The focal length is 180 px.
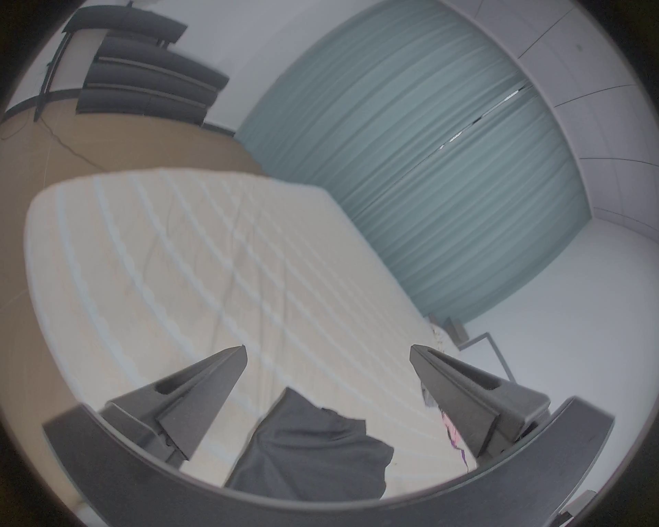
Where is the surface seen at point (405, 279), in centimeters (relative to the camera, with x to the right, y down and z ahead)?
(76.0, 16.0, 169.5)

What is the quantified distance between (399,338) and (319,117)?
1848mm

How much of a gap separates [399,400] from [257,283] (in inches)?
21.94

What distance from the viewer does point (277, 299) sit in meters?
0.364

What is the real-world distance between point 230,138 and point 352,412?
237.2cm

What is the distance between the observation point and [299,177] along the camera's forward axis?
1.623 m

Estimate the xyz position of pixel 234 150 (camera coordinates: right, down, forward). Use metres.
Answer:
(-0.941, -1.138, 1.471)

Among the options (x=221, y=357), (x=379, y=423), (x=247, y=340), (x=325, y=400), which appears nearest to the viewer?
(x=221, y=357)

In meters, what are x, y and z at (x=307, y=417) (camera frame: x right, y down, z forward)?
(-0.035, 0.246, 0.231)

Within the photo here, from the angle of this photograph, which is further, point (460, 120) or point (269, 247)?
point (460, 120)

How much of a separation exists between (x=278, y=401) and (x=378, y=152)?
171.0cm

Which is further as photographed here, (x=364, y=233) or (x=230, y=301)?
(x=364, y=233)

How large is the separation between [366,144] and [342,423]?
175.6 cm

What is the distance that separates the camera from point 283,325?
335 millimetres

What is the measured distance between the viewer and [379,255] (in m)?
1.685

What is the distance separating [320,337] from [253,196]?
1.486 ft

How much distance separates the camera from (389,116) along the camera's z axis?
1.212m

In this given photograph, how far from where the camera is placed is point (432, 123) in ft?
3.704

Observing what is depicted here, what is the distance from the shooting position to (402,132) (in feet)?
4.057

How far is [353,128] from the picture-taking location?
132.9 centimetres

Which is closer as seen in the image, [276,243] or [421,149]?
[276,243]

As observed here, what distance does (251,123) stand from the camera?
1.514 meters

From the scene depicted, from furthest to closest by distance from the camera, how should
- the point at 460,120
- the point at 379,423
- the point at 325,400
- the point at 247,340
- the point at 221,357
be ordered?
the point at 460,120 > the point at 379,423 > the point at 325,400 > the point at 247,340 > the point at 221,357
